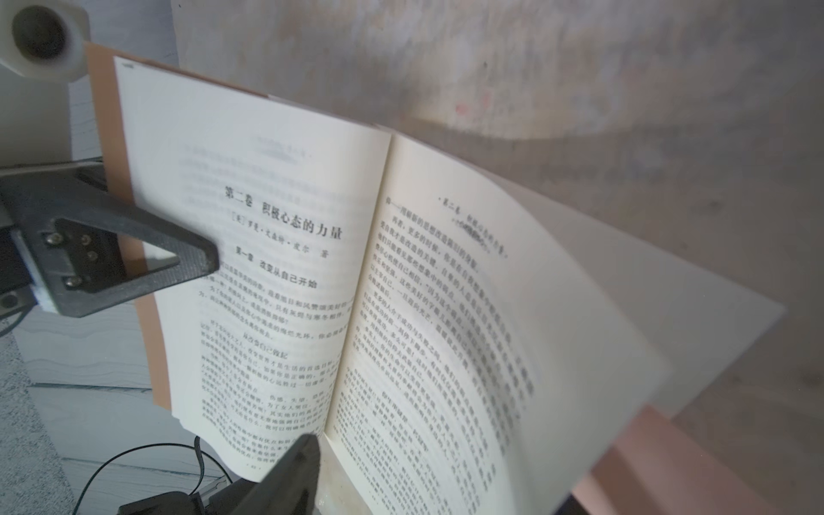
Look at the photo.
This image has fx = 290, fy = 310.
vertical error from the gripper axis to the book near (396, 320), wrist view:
Up: 0.002 m.
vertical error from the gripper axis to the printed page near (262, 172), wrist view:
Up: 0.066 m.
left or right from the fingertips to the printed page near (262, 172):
Left.
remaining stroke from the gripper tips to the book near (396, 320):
0.054 m.
